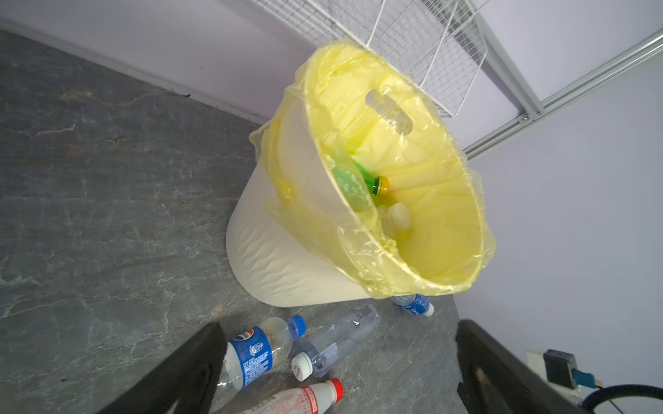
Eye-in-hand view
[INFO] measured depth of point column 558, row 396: 5.9cm
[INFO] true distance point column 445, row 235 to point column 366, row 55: 23.4cm
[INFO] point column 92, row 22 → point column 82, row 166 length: 22.0cm
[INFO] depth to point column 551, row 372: 29.6cm
